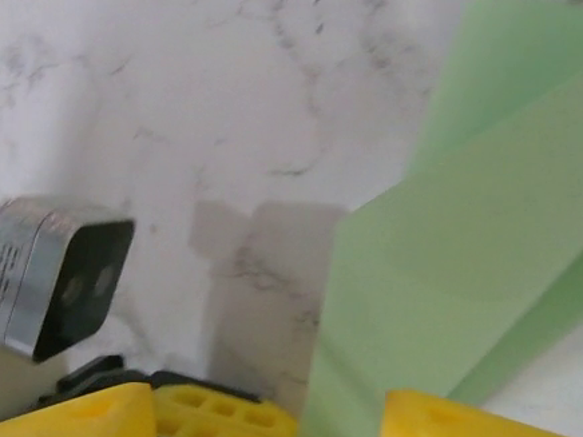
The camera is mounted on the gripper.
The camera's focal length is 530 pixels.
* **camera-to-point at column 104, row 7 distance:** 27.1 centimetres
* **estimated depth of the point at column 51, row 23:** 31.3 centimetres
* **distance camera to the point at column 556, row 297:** 12.8 centimetres
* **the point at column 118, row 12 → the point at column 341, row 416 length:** 22.1 centimetres
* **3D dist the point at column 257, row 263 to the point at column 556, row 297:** 10.0 centimetres
